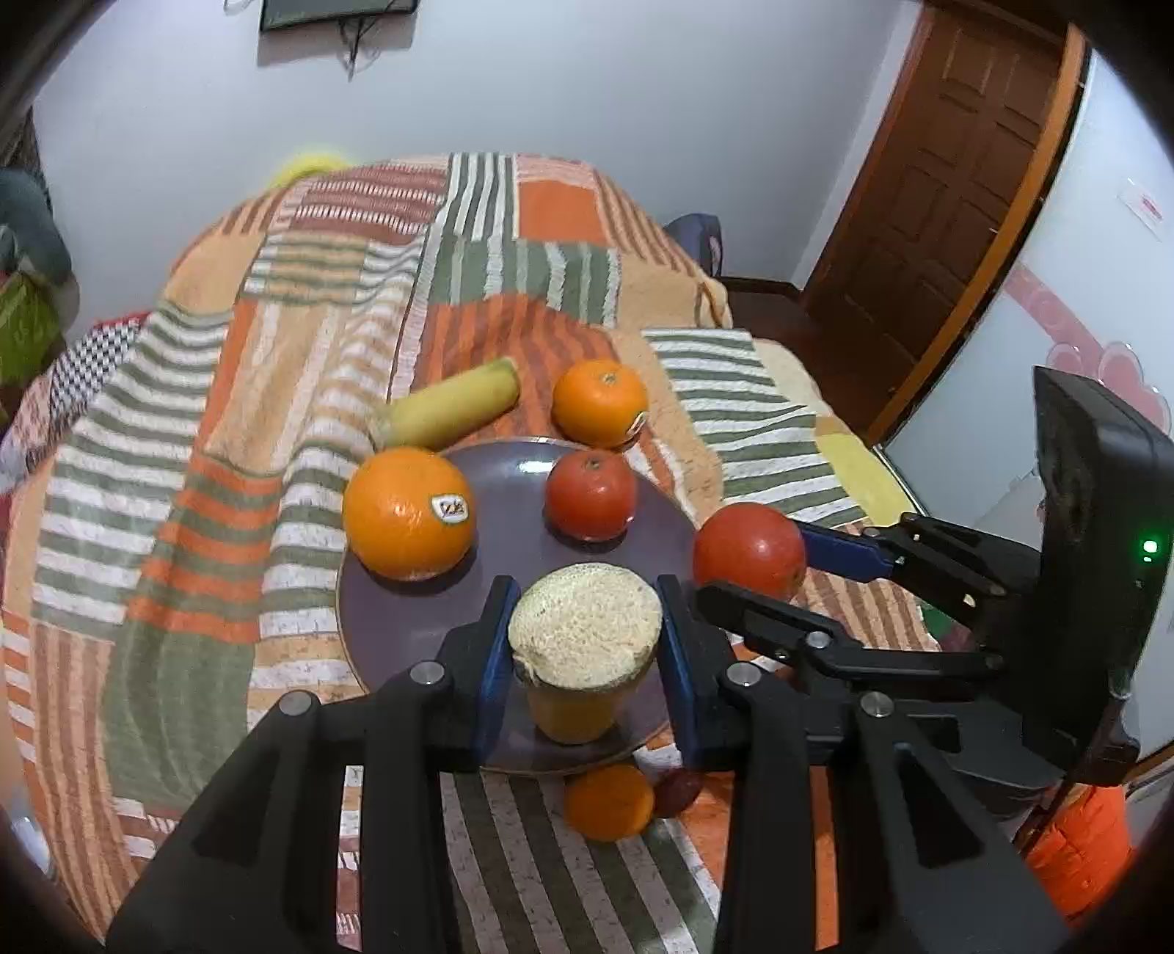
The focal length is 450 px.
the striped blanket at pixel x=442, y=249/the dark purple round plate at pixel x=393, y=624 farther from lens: The striped blanket
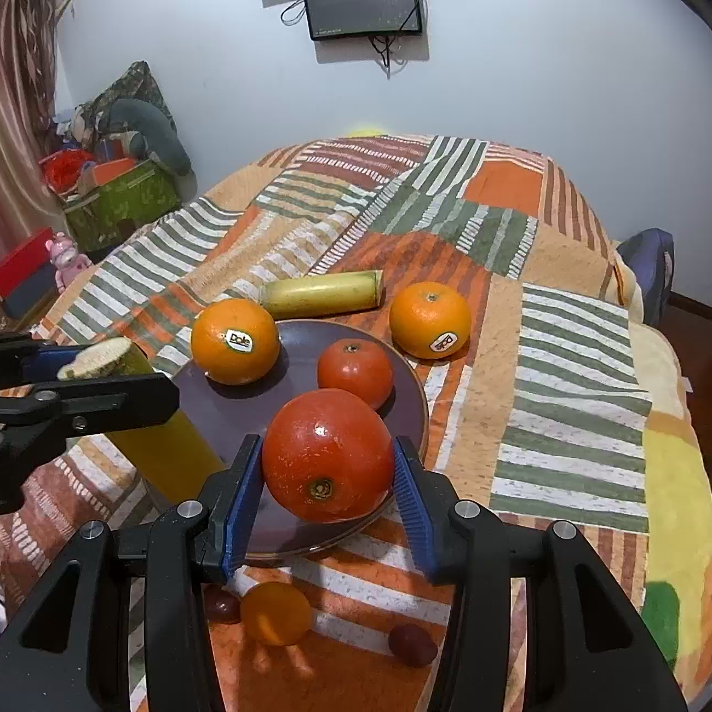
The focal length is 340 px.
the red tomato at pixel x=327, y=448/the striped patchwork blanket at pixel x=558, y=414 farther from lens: The striped patchwork blanket
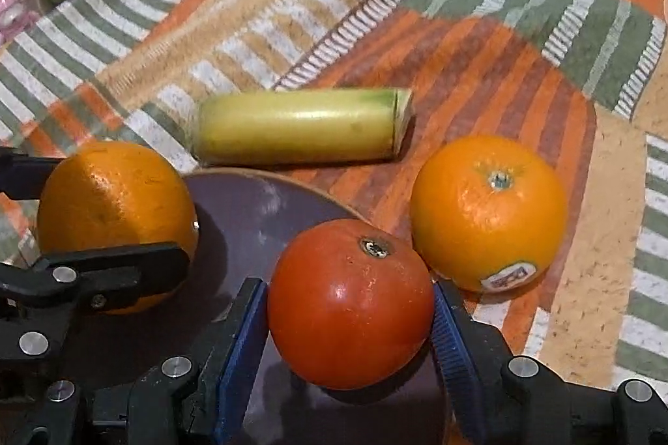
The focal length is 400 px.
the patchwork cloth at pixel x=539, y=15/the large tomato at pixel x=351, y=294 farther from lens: The patchwork cloth
